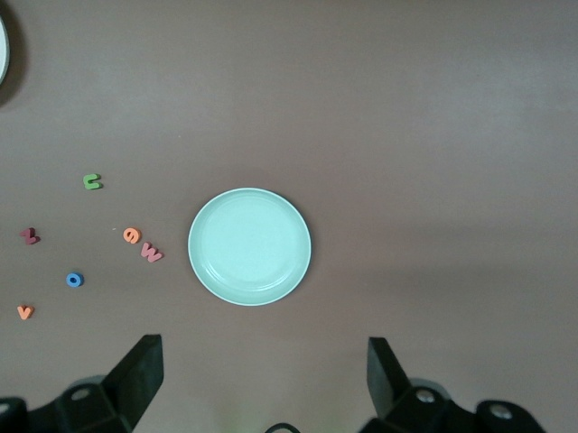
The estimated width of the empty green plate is 20 centimeters.
